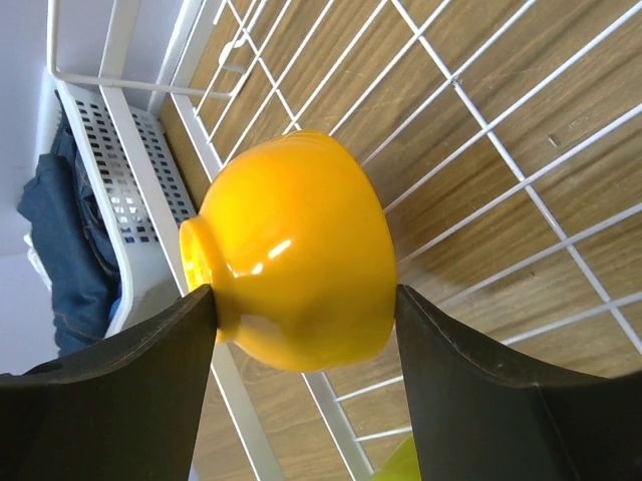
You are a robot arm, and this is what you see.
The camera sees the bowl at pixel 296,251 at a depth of 5.2 inches.
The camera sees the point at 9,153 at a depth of 18.2 inches.
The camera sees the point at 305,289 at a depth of 5.3 inches.
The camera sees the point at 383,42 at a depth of 9.2 inches.
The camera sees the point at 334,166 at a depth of 5.7 inches.
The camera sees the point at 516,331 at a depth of 8.1 inches.
